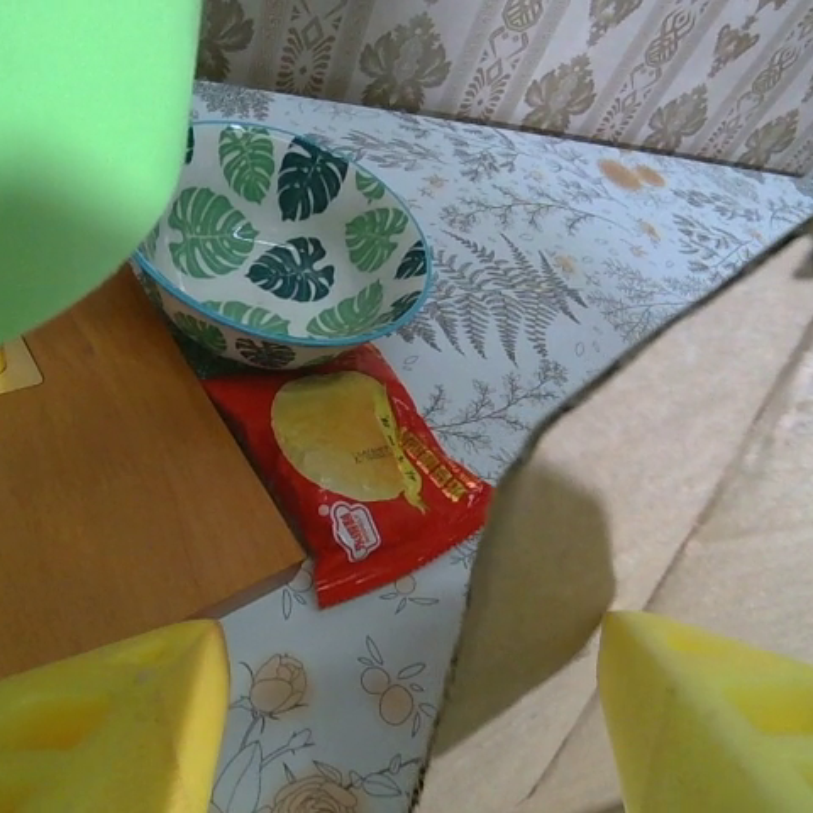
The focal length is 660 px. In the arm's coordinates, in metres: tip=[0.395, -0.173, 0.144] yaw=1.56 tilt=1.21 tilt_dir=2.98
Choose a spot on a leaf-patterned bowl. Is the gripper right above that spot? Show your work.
Leaf-patterned bowl: pixel (287, 237)
Where the gripper would land: (414, 649)
Offset right in the image ≈ -0.022 m
Offset up in the image ≈ 0.224 m
Image right, in the arm's axes = (cos(yaw), sin(yaw)) = (cos(1.56), sin(1.56)) = (0.011, 1.000)
Image up, in the arm's axes = (-sin(yaw), cos(yaw)) = (-1.000, 0.011)
Move = offset right × image right + offset up × image up = -0.022 × (0.011, 1.000) + 0.224 × (-1.000, 0.011) = (-0.224, -0.020) m
Goal = tip + move = (0.395, -0.173) + (-0.224, -0.020) = (0.171, -0.193) m
Length of the move = √((-0.224)² + (-0.020)²) = 0.225 m
Lined up (within 0.02 m)? 0.225 ≥ 0.02, so no
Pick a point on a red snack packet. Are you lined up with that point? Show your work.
Red snack packet: pixel (363, 466)
Where the gripper would land: (414, 649)
Offset right in the image ≈ 0.020 m (measured parallel to the ground, though from here the point appears left of the landing spot)
Offset up in the image ≈ 0.106 m
Image right, in the arm's axes = (cos(yaw), sin(yaw)) = (cos(1.56), sin(1.56)) = (0.011, 1.000)
Image up, in the arm's axes = (-sin(yaw), cos(yaw)) = (-1.000, 0.011)
Move = offset right × image right + offset up × image up = 0.020 × (0.011, 1.000) + 0.106 × (-1.000, 0.011) = (-0.106, 0.021) m
Goal = tip + move = (0.395, -0.173) + (-0.106, 0.021) = (0.289, -0.152) m
Length of the move = √((-0.106)² + 0.021²) = 0.108 m
Lined up (within 0.02 m)? 0.108 ≥ 0.02, so no
